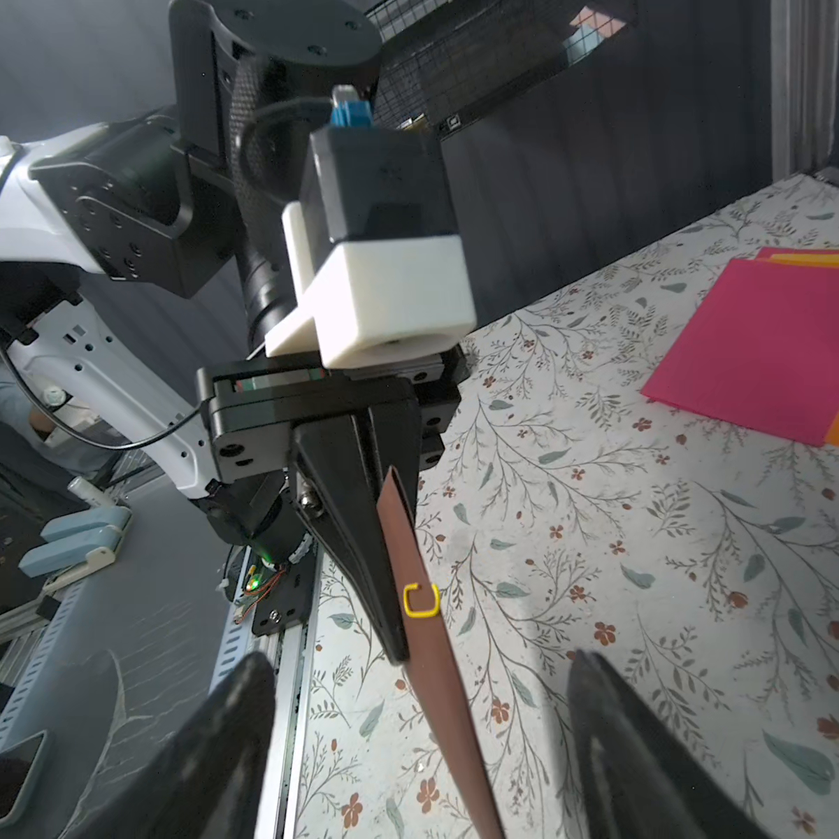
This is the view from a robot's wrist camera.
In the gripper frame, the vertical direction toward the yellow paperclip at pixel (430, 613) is down.
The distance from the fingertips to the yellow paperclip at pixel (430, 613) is 4.2cm.
